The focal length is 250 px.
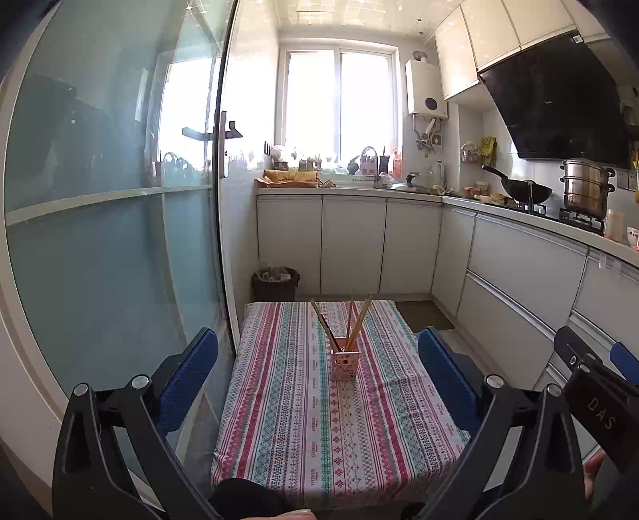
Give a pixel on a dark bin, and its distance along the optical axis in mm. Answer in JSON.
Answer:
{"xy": [276, 284], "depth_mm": 1304}

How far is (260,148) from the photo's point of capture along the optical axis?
1.443 meters

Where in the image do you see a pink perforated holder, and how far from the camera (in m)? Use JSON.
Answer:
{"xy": [344, 363], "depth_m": 0.589}

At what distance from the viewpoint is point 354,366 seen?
1.946 feet

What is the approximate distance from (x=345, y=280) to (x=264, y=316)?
805mm

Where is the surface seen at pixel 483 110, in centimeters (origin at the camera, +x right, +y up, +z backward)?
(133.1, 122.7, -138.5)

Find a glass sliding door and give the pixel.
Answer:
[112,240]

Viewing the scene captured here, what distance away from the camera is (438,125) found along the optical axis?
170.8 cm

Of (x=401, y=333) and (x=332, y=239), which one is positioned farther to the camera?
(x=332, y=239)

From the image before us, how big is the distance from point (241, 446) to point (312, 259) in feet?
4.087

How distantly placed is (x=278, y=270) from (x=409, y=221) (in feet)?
2.889

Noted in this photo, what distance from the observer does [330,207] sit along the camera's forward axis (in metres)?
1.458

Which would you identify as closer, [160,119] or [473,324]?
[160,119]

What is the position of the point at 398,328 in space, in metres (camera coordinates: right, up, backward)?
(0.286, -0.243, -0.844)

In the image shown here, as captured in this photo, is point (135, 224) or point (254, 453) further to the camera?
point (254, 453)

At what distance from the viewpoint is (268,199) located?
1432 millimetres

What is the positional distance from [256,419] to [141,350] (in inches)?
13.71

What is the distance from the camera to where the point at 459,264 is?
128.6cm

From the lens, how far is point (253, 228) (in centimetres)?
138.9

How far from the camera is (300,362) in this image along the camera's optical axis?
0.676 metres

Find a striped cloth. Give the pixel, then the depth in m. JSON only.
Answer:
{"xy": [304, 420], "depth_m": 0.472}
